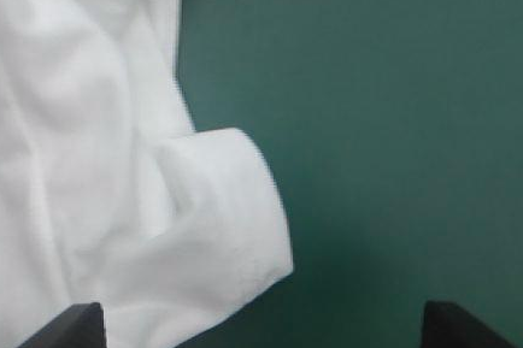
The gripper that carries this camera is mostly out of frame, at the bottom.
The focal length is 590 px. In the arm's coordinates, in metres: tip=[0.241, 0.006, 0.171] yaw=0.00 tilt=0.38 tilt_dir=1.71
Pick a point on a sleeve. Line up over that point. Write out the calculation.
Sleeve: pixel (217, 217)
Spot straight below the gripper: (267, 289)
Error right in the image ≈ -0.015 m
Error up in the image ≈ 0.023 m
Image right, in the arm's axes = (cos(yaw), sin(yaw)) = (cos(0.00), sin(0.00)) = (1.000, 0.000)
Image up, in the arm's axes = (-sin(yaw), cos(yaw)) = (0.000, 1.000)
Move = error right * image right + error up * image up = -0.015 * (1.000, 0.000) + 0.023 * (0.000, 1.000) = (-0.015, 0.023) m
Goal = tip + move = (0.241, 0.006) + (-0.015, 0.023) = (0.226, 0.029) m
Length of the move = sqrt((-0.015)^2 + 0.023^2) = 0.027 m
Lined up before moving (within 0.02 m)? 0.027 >= 0.02, so no
